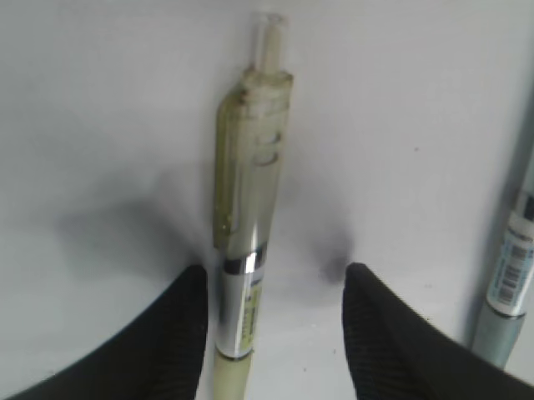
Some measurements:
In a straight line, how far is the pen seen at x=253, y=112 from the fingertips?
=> Right now, the pen seen at x=253, y=112 is 0.058 metres from the gripper tips.
